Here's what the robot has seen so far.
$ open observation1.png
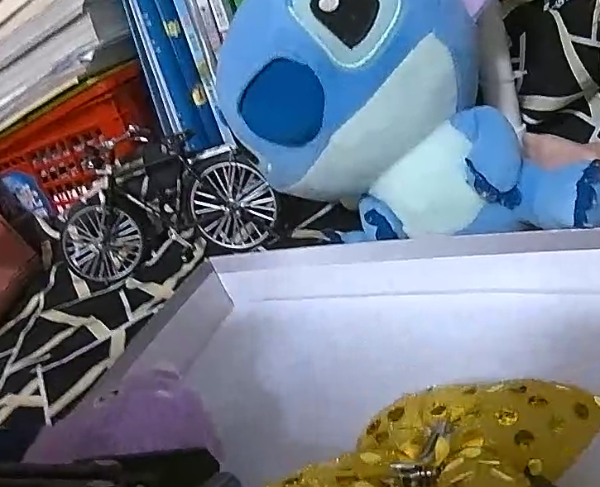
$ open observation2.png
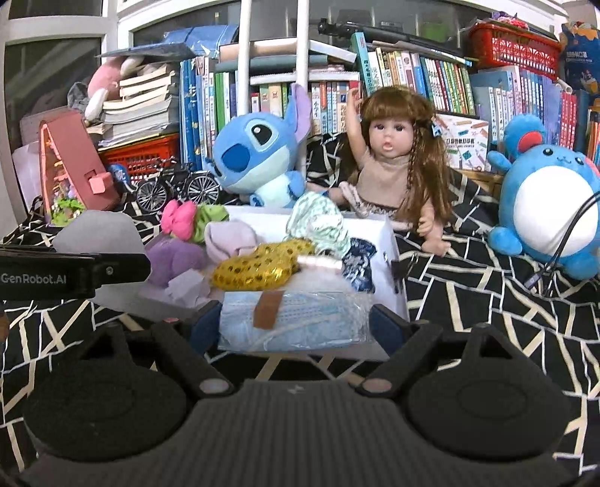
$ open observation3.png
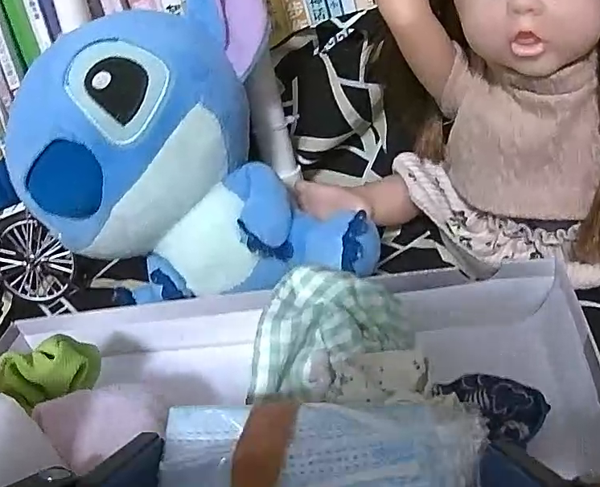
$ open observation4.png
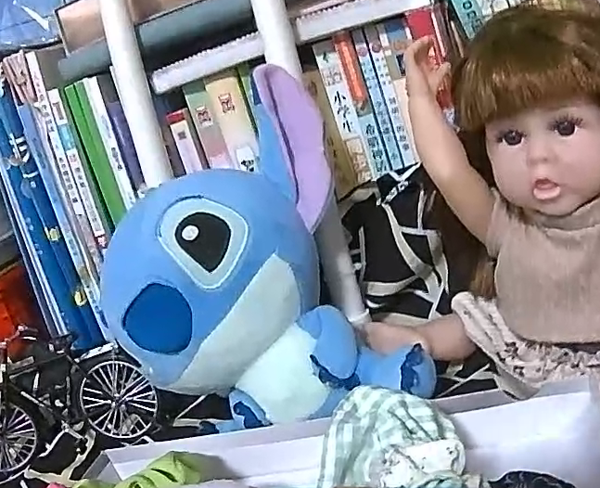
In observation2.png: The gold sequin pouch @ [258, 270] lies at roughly 225 mm from the camera.
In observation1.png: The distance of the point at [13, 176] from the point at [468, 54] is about 428 mm.
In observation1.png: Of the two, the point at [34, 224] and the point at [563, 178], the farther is the point at [34, 224].
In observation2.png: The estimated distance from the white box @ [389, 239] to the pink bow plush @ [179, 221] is 258 mm.
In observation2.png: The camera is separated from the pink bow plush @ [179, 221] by 311 mm.
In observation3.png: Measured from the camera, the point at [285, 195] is 296 mm away.
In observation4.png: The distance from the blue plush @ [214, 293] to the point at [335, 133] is 163 mm.
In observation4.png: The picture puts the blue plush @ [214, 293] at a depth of 365 mm.
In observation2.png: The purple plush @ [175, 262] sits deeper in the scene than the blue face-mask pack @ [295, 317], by 171 mm.
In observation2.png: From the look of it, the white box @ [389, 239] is 337 mm from the camera.
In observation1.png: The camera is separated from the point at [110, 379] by 270 mm.
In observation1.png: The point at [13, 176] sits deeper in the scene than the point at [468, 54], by 259 mm.
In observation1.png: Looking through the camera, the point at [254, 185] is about 409 mm away.
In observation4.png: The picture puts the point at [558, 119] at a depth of 305 mm.
